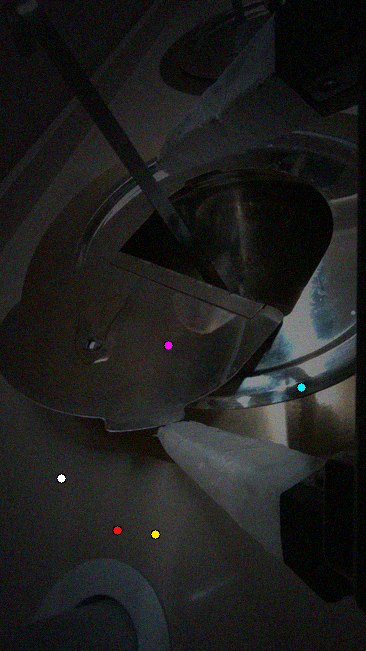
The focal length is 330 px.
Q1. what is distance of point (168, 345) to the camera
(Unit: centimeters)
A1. Approx. 17.8 cm.

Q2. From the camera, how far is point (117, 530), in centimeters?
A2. Approx. 14.5 cm.

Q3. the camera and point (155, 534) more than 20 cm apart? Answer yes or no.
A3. No.

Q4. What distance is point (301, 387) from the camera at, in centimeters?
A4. Approx. 15.5 cm.

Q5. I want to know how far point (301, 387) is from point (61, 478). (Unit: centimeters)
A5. Approx. 12.6 cm.

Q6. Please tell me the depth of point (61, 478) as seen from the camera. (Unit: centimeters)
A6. Approx. 16.4 cm.

